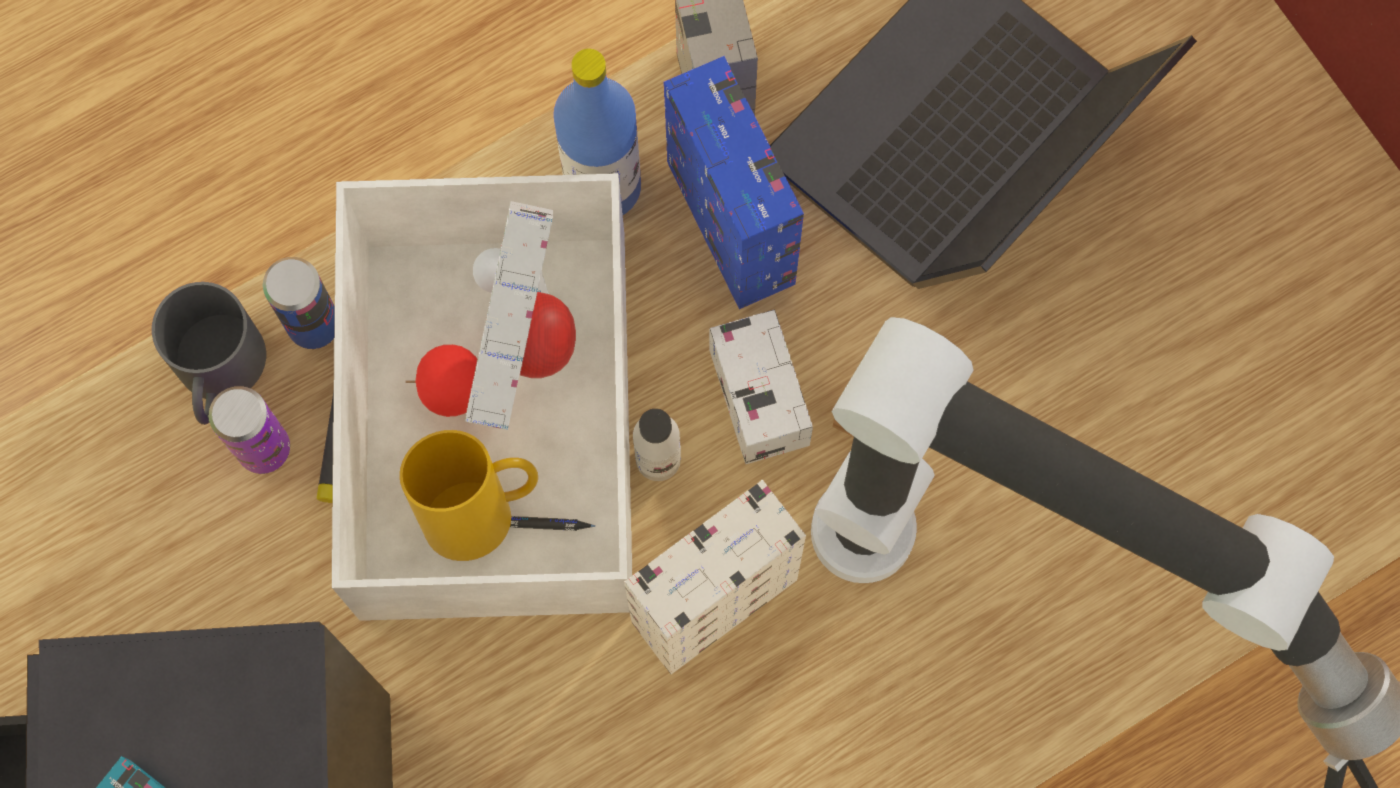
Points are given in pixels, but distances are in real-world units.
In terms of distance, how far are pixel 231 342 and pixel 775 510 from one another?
0.60 metres

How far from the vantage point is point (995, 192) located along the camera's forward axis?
2.31 m

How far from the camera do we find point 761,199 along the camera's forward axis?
2097 millimetres

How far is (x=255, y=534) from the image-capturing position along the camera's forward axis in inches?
87.75

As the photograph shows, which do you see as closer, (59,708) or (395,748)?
(59,708)

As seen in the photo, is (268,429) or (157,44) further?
(157,44)

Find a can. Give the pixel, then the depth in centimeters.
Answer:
(249, 429), 211.8 centimeters

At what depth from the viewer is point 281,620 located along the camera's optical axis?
2207 millimetres

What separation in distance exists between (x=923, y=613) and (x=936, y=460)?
15.1 centimetres

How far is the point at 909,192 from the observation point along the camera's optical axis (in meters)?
2.31

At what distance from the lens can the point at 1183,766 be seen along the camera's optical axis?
277.5cm

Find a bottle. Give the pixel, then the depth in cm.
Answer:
(598, 127), 210.8 cm

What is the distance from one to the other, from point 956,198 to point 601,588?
0.55m

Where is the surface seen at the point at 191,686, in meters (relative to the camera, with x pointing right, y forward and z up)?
(-0.394, 1.799, -0.227)

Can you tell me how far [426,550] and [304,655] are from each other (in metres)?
0.42

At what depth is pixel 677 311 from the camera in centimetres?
228.7

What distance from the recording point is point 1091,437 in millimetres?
2252

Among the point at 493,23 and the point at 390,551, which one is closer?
the point at 390,551

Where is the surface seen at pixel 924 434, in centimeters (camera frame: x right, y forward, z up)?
(16.5, 170.7, -3.0)
